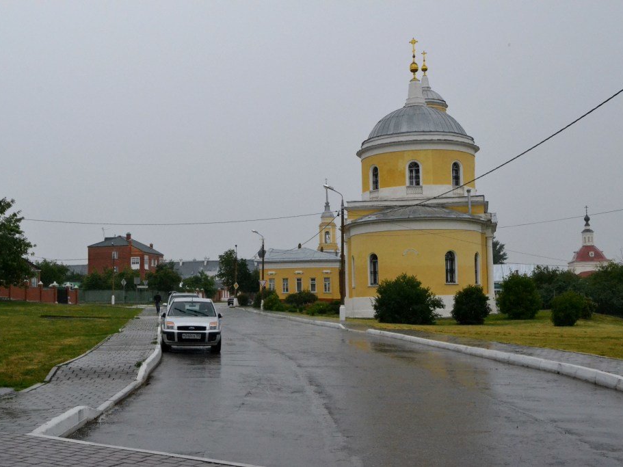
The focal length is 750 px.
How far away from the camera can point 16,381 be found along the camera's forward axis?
12406 mm

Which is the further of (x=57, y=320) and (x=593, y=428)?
(x=57, y=320)

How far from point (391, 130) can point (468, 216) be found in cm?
822

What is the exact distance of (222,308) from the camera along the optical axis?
250 feet

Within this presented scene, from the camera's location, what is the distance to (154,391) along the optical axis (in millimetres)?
12066

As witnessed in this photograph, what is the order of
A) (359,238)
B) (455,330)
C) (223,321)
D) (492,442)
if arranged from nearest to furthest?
(492,442) → (455,330) → (223,321) → (359,238)

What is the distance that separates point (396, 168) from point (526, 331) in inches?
905

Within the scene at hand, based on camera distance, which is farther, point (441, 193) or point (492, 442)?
point (441, 193)

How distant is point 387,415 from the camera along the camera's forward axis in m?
9.72

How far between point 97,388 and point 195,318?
326 inches

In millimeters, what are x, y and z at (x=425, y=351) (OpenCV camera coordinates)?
(3041, 3150, 20192)

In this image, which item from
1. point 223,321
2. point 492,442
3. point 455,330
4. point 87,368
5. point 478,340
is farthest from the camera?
point 223,321

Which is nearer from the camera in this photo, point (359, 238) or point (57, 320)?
point (57, 320)

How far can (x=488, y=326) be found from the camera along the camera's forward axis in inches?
1355

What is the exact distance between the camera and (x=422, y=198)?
48.6 m

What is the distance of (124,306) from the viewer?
65071mm

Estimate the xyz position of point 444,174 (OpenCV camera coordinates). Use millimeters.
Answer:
(8655, -3882, 49195)

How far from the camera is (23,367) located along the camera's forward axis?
1450 cm

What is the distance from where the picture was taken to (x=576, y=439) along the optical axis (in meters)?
8.24

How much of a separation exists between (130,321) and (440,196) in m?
21.1

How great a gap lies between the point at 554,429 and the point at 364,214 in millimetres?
41733

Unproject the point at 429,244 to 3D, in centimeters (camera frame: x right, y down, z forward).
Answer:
(718, 66, 4577)

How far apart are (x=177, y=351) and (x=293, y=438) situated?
12496 mm
